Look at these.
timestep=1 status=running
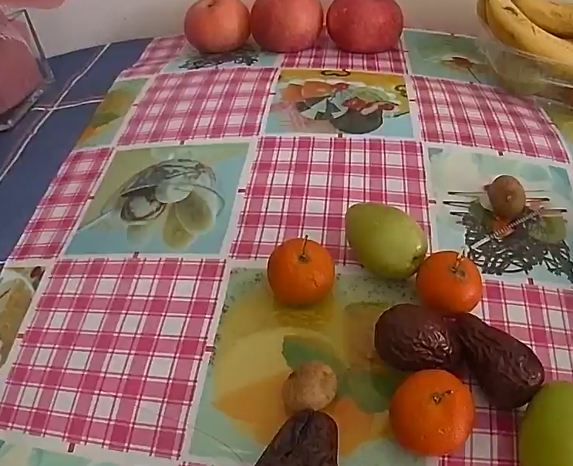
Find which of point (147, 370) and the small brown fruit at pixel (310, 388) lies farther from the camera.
Point (147, 370).
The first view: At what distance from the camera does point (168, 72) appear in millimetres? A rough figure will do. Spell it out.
Four hundred fifty-eight millimetres.
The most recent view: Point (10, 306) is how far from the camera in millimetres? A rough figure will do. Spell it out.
Two hundred seventy-two millimetres.
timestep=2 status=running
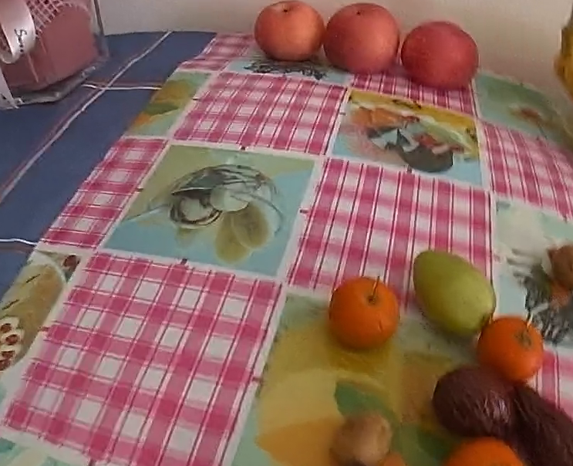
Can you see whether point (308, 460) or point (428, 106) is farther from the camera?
Point (428, 106).
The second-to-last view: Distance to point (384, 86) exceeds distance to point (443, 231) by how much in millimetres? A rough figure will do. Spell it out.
One hundred sixteen millimetres.
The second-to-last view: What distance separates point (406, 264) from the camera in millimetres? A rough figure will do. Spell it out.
Two hundred forty millimetres.
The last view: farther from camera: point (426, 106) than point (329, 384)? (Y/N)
Y.
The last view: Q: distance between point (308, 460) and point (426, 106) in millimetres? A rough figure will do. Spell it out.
Three hundred thirty-five millimetres.
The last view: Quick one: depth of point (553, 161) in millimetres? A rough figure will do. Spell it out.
Three hundred sixty-four millimetres.
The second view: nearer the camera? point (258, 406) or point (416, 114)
Point (258, 406).
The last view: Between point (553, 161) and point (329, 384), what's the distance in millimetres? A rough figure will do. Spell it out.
Two hundred ninety-three millimetres.
